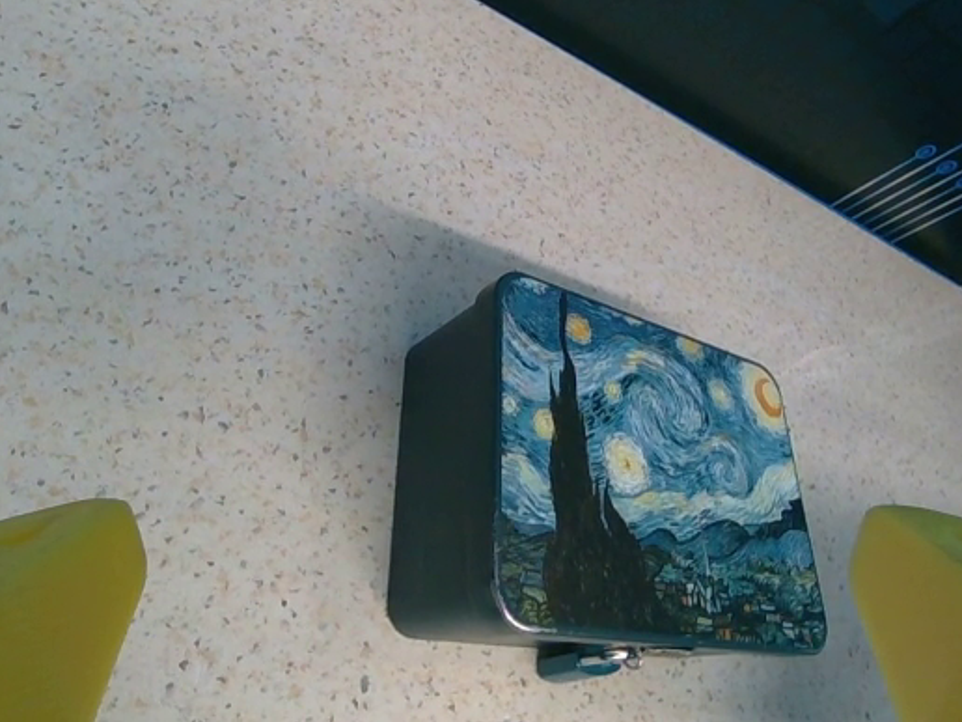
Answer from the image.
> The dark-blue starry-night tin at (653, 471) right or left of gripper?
right
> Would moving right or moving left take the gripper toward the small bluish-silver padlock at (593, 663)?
right
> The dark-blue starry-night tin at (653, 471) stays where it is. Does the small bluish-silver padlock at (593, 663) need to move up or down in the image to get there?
up
